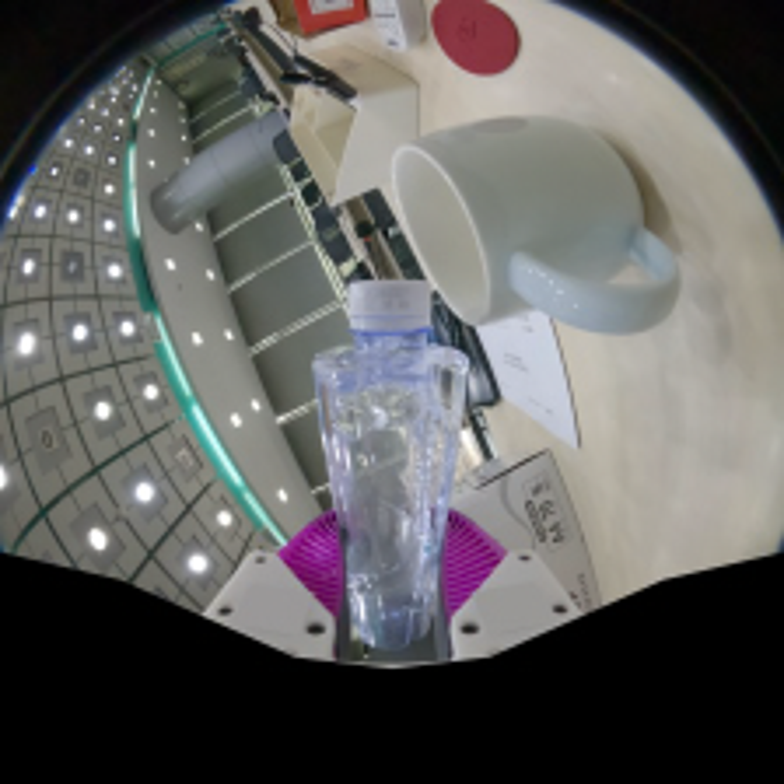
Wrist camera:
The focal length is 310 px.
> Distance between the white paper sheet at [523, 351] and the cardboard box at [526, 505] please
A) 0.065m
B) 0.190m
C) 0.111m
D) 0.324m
B
